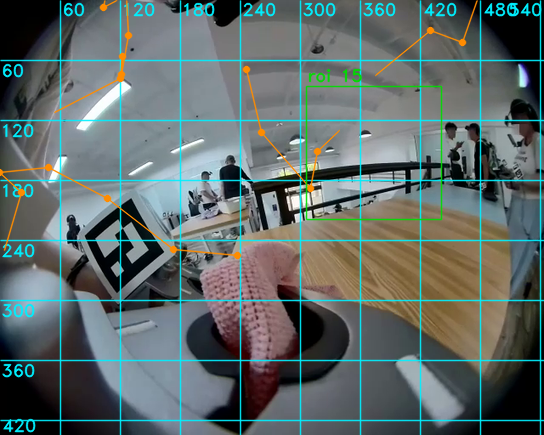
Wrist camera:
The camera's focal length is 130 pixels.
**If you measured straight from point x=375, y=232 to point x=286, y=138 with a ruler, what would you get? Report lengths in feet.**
approximately 22.3 ft

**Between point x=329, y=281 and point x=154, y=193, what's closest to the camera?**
point x=329, y=281

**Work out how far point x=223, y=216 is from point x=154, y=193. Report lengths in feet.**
approximately 18.9 ft

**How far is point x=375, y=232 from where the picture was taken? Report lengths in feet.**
approximately 1.4 ft

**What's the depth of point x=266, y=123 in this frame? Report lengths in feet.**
approximately 14.3 ft

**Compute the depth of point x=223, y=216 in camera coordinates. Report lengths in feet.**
approximately 4.6 ft

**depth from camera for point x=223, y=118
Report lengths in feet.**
approximately 11.8 ft

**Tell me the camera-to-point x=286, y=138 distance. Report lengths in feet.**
approximately 18.9 ft

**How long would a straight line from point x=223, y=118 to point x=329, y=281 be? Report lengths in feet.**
approximately 17.4 ft

